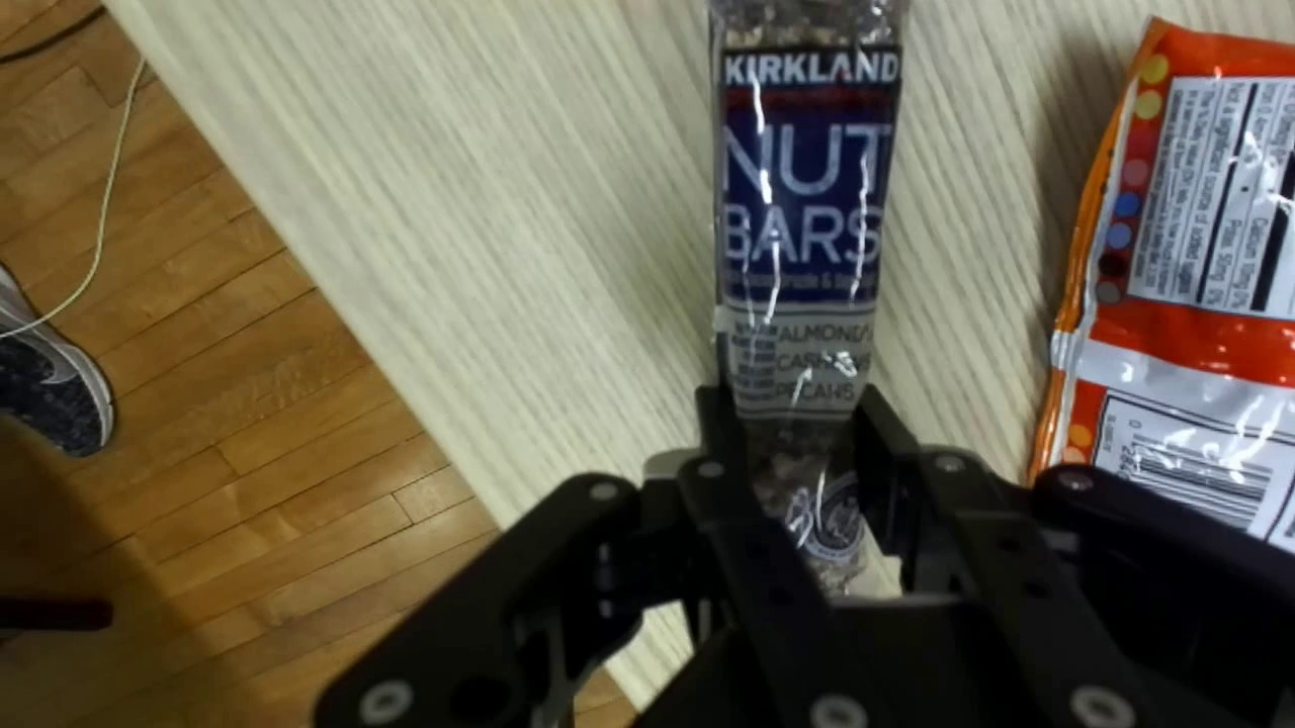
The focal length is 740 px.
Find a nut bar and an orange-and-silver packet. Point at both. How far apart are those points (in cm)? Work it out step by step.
Nut bar: pixel (803, 221), depth ≈ 14.0 cm
Orange-and-silver packet: pixel (1195, 284), depth ≈ 15.1 cm
Offset in the image plane ≈ 8.3 cm
Depth offset = 15.1 − 14.0 = 1.1 cm
Straight-line distance = √(offset in the image plane² + depth offset²) = √(8.3² + 1.1²) = 8.4 cm
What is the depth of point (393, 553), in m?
1.090
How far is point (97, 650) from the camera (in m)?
1.204
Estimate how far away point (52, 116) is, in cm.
88.7
